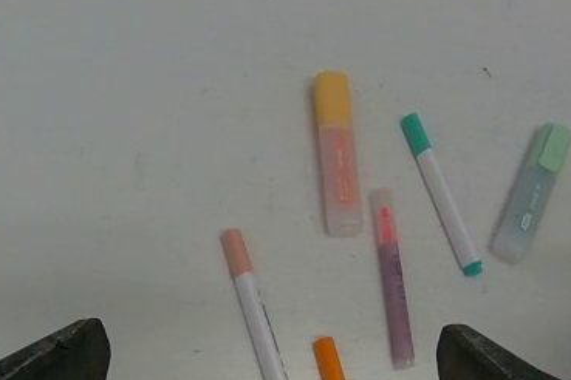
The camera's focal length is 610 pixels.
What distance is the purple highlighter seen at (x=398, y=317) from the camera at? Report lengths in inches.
14.9 in
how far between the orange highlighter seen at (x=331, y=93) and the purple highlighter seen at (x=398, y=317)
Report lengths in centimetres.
16.0 cm
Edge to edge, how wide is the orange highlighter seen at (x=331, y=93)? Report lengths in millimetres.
25 mm
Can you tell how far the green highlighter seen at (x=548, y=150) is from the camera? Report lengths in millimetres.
432 mm
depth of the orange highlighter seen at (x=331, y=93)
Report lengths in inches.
16.3 in
